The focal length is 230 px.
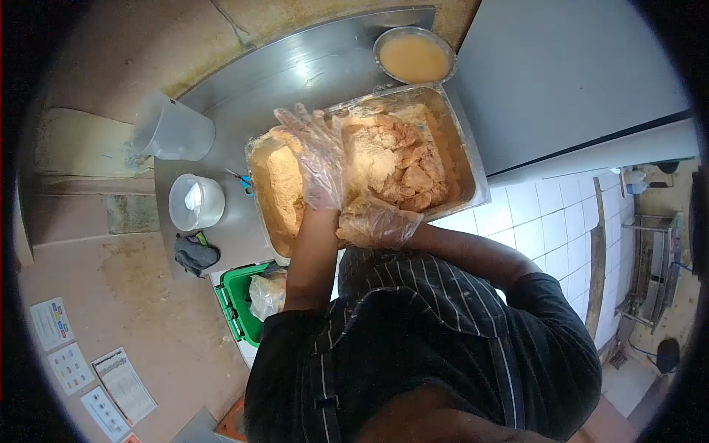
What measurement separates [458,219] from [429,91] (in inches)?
44.29

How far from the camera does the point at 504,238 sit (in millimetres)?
1441

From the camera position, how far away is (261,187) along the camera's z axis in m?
0.537

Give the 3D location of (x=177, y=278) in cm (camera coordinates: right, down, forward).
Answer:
(-133.8, 39.4, 120.2)

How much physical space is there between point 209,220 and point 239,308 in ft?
1.953

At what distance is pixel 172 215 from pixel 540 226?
219.5 centimetres

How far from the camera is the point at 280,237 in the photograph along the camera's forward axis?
56.5 cm

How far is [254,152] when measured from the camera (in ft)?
1.670

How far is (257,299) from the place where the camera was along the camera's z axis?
35.65 inches

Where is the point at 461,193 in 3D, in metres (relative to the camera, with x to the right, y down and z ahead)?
(0.255, -0.077, 0.540)

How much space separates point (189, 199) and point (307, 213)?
1.644 feet

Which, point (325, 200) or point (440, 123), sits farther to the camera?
point (440, 123)

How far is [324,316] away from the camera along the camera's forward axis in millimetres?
318

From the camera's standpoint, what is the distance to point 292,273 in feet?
1.251

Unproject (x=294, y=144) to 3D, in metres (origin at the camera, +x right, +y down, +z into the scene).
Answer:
(-0.108, -0.127, 0.337)

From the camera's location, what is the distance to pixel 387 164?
50.9cm

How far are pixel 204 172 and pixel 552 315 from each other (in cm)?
93.2

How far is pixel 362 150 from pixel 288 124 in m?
0.180

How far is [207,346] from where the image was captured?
1.258 m
